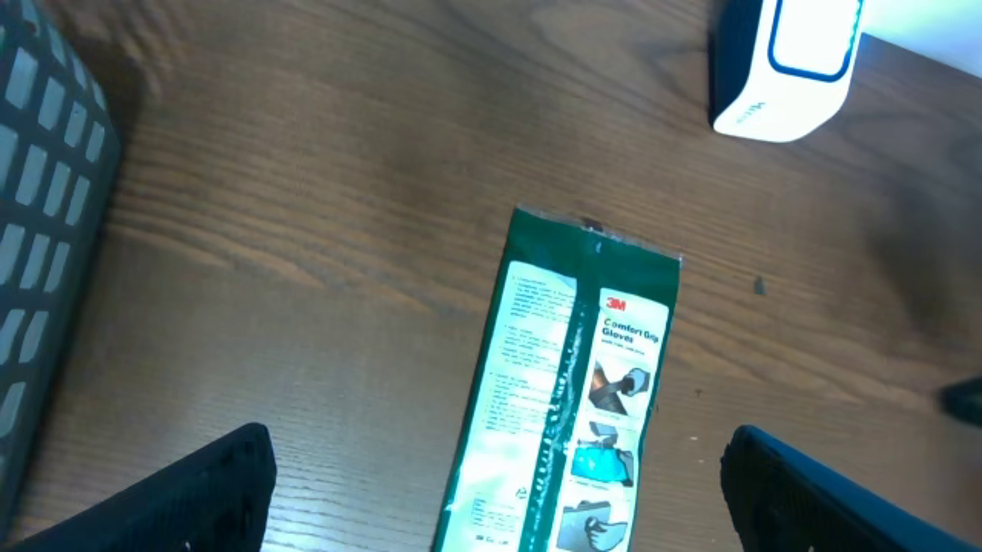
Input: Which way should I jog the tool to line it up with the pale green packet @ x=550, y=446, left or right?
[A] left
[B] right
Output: [B] right
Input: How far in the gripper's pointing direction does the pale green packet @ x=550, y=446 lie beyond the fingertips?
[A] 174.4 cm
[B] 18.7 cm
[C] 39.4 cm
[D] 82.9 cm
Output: [B] 18.7 cm
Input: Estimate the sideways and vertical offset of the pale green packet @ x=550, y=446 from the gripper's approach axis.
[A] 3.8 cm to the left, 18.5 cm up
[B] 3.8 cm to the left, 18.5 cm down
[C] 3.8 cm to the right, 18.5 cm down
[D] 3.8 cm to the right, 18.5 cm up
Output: [C] 3.8 cm to the right, 18.5 cm down
